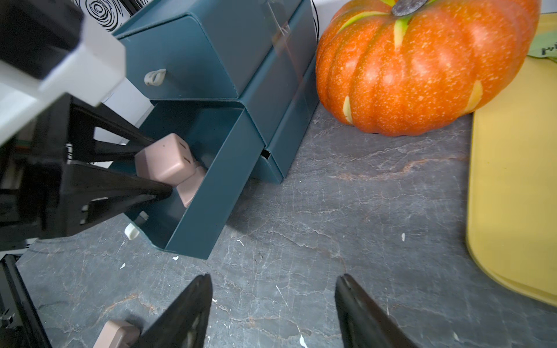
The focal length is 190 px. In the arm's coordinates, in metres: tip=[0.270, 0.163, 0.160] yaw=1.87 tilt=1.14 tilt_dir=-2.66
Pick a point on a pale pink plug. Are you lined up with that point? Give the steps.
Pale pink plug: at (165, 162)
Spot straight below the gripper: (326, 308)
Gap right in the picture ≈ -0.103 m
Gap up in the picture ≈ 0.096 m
Picture right, in the arm's axes = (cos(yaw), sin(yaw)) = (cos(1.87), sin(1.87)) = (-0.295, 0.956)
Picture up, in the arm's axes = (-sin(yaw), cos(yaw)) = (-0.956, -0.295)
Move = gap right × picture right + gap up × picture up = -0.103 × (-0.295, 0.956) + 0.096 × (-0.956, -0.295) = (-0.061, -0.127) m
New position = tip + move = (0.270, 0.163) + (-0.061, -0.127) = (0.209, 0.036) m
Distance to move = √((-0.061)² + (-0.127)²) = 0.141 m
Lined up (within 0.02 m)? 0.141 ≥ 0.02, so no
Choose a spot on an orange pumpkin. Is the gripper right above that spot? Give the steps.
Orange pumpkin: at (409, 71)
Spot straight below the gripper: (326, 308)
Gap right in the picture ≈ 0.127 m
Gap up in the picture ≈ 0.174 m
Picture right, in the arm's axes = (cos(yaw), sin(yaw)) = (cos(1.87), sin(1.87)) = (-0.295, 0.956)
Picture up, in the arm's axes = (-sin(yaw), cos(yaw)) = (-0.956, -0.295)
Move = gap right × picture right + gap up × picture up = 0.127 × (-0.295, 0.956) + 0.174 × (-0.956, -0.295) = (-0.204, 0.070) m
New position = tip + move = (0.270, 0.163) + (-0.204, 0.070) = (0.066, 0.233) m
Distance to move = √((-0.204)² + 0.070²) = 0.216 m
Lined up (within 0.02 m)? 0.216 ≥ 0.02, so no
